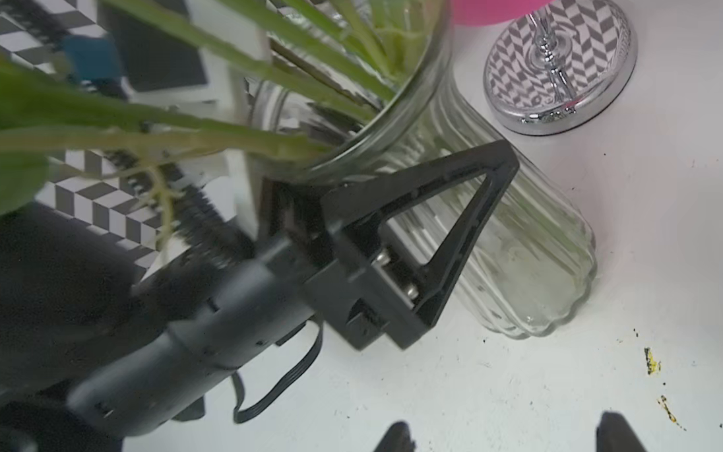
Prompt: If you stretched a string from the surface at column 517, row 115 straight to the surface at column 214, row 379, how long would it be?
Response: 11.2in.

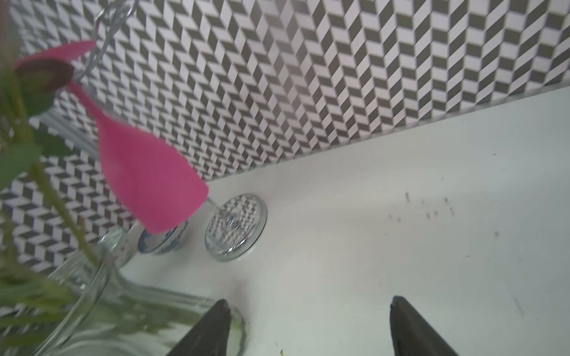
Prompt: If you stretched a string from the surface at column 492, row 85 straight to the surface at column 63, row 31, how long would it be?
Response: 31.2in.

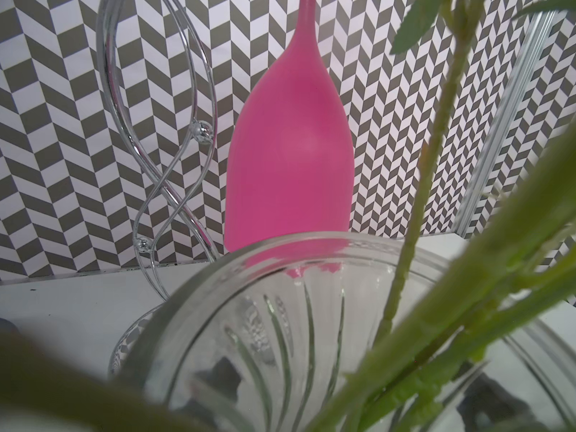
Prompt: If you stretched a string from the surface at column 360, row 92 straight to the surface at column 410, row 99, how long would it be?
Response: 4.9in.

